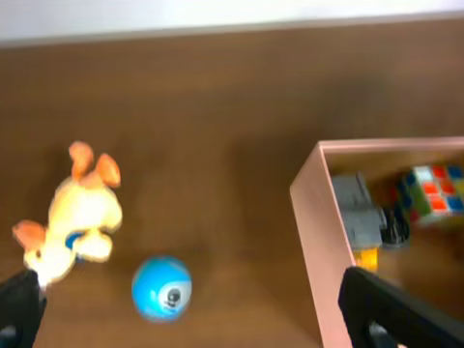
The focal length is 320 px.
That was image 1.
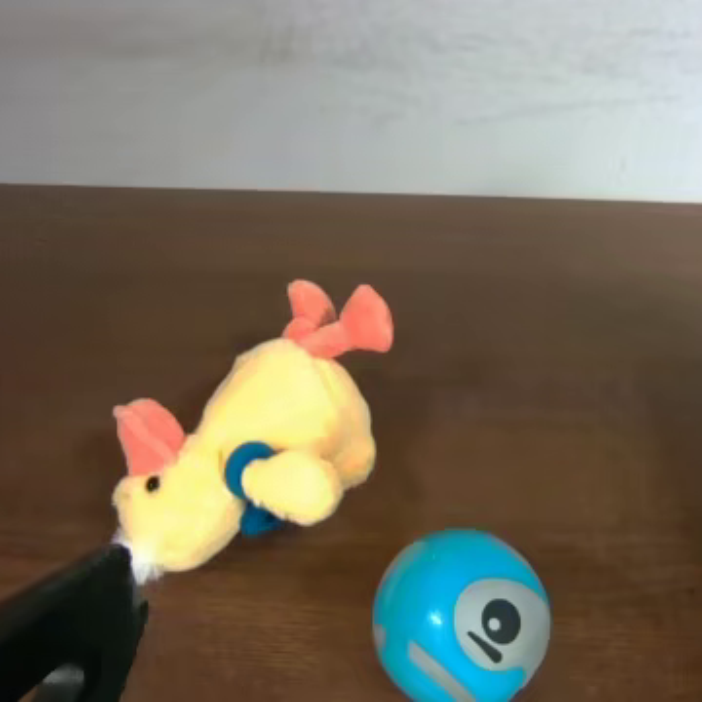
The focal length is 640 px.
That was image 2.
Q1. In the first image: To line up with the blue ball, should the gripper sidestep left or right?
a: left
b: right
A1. a

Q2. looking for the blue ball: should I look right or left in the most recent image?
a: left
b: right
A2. b

